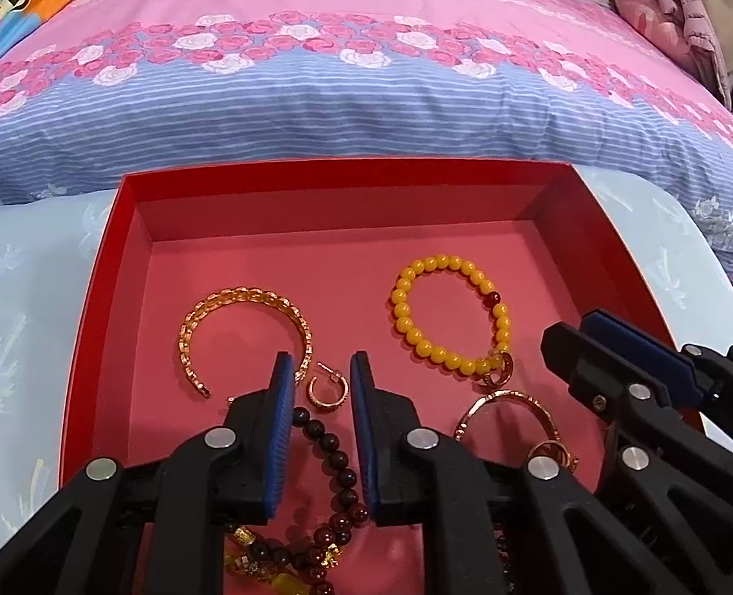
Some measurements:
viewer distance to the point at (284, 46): 10.4 in.
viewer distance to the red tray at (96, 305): 4.9 in.
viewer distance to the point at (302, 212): 7.6 in.
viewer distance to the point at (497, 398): 6.8 in.
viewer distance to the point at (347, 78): 9.6 in.
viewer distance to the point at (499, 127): 10.9 in.
